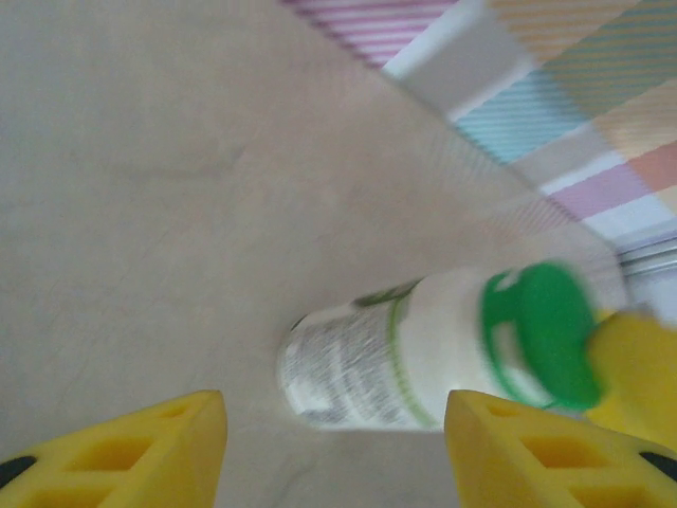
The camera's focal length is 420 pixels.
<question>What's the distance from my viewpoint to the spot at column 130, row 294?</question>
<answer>roughly 14.3 cm</answer>
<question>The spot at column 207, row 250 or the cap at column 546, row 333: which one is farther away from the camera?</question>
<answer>the spot at column 207, row 250</answer>
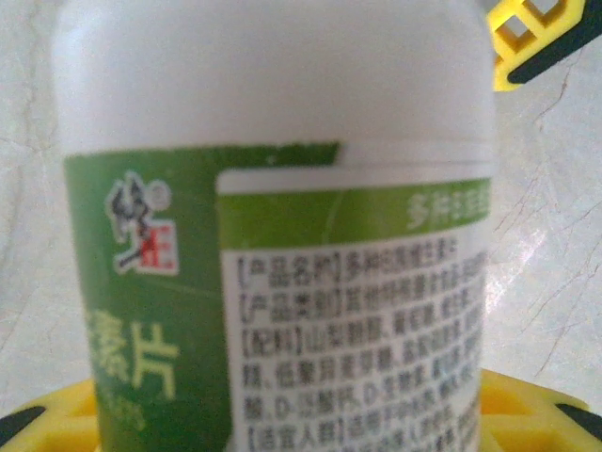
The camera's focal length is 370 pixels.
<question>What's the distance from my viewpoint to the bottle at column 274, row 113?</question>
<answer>roughly 4.2 cm</answer>
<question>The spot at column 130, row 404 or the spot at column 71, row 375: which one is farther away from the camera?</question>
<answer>the spot at column 71, row 375</answer>
